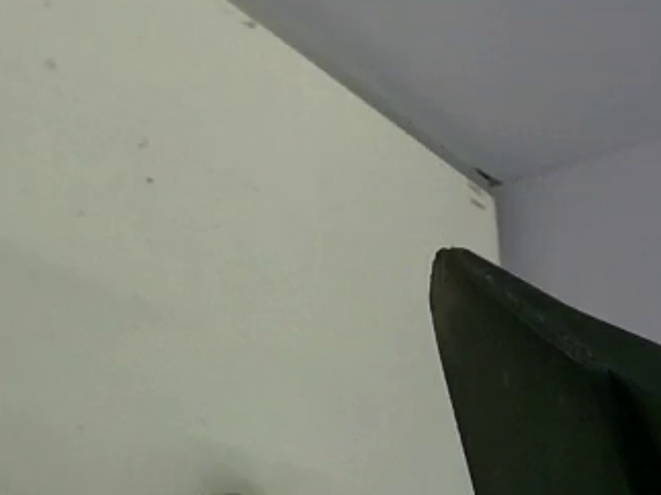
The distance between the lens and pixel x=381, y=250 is 31.3 inches.
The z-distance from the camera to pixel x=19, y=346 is 17.9 inches.
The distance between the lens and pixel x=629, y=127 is 37.0 inches.
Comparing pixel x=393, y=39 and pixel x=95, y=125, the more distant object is pixel x=393, y=39.
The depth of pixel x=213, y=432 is 22.6 inches.
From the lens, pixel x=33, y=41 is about 19.9 inches away.
